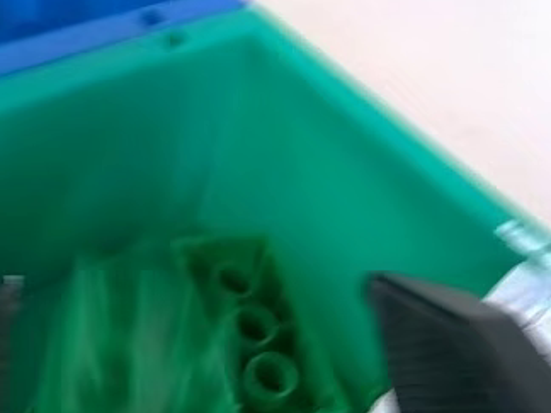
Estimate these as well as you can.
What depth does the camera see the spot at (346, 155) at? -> 18.1 centimeters
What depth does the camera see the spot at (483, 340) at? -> 7.6 centimeters
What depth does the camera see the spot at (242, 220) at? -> 21.4 centimeters
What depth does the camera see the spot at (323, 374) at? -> 17.2 centimeters
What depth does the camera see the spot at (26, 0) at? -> 26.7 centimeters
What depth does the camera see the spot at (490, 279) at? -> 15.9 centimeters
